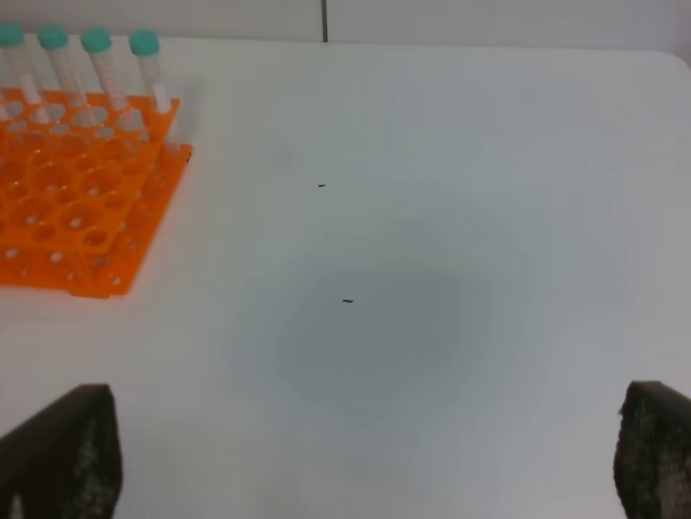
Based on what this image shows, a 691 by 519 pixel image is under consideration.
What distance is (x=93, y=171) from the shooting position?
0.49 meters

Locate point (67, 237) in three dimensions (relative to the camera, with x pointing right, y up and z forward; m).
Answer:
(-0.188, 0.015, 0.445)

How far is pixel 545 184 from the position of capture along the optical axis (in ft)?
1.81

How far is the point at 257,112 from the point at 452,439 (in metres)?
0.35

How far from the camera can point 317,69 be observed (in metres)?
0.66

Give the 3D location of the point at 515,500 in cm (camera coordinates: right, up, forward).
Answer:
(9.6, -13.8, 38.2)

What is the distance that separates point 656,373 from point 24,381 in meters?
0.41

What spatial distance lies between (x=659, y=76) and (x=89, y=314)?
22.31 inches

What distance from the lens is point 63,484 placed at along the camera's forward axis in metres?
0.10

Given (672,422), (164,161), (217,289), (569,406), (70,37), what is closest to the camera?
(672,422)

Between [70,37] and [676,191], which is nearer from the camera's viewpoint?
[676,191]

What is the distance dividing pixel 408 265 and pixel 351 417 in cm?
13.2

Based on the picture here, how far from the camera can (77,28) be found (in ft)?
2.35

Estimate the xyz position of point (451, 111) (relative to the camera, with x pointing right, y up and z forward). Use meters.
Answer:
(0.097, 0.138, 0.615)

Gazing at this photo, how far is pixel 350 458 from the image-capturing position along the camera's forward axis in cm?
39.7

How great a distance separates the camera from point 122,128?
519 millimetres

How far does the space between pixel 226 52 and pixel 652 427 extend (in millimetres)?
644

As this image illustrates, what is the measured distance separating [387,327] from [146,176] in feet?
0.69

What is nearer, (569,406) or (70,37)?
(569,406)

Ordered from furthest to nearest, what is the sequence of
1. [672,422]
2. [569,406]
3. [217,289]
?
[217,289] → [569,406] → [672,422]

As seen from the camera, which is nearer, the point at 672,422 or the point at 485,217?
the point at 672,422

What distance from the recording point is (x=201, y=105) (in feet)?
2.04

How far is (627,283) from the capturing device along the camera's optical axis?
19.09 inches
